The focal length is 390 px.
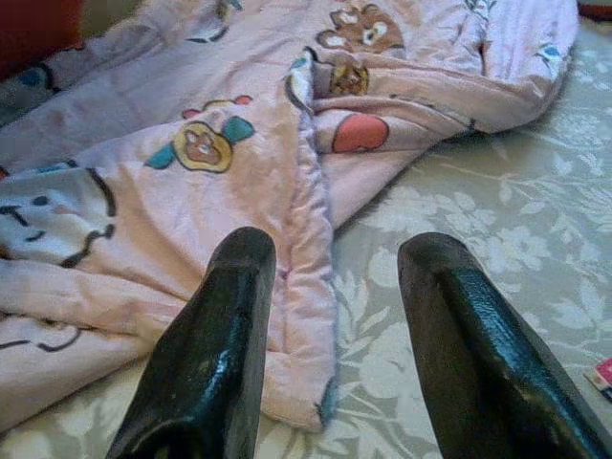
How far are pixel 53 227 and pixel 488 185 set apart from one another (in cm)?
49.6

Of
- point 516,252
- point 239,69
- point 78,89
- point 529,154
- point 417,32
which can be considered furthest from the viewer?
point 417,32

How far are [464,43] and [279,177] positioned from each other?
461mm

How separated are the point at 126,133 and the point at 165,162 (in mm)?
100

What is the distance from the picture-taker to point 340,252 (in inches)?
16.37

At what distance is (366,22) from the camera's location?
0.729 m

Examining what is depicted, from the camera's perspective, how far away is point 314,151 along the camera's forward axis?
0.425 m

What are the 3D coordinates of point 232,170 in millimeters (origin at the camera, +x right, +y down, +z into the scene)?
(-78, -64, 420)

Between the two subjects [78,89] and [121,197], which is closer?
[121,197]

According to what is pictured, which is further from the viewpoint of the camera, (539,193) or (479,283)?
(539,193)

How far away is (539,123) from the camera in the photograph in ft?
1.880

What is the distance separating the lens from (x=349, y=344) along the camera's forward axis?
13.90 inches

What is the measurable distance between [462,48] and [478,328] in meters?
0.687

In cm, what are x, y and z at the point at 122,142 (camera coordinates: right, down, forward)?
(-21.5, -10.4, 45.3)

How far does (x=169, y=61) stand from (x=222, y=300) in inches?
22.83

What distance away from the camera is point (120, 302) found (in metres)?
0.328

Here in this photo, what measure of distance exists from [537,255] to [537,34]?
1.494 feet

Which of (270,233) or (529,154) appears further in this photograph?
(529,154)

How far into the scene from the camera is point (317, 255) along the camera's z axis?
0.381m

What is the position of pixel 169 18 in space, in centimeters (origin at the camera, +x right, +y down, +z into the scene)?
(-22.7, -35.6, 64.4)

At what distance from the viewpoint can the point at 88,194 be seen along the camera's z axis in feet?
1.310

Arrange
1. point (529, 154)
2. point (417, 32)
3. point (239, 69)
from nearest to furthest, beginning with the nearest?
point (529, 154), point (239, 69), point (417, 32)

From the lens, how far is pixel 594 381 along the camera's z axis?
0.335 metres
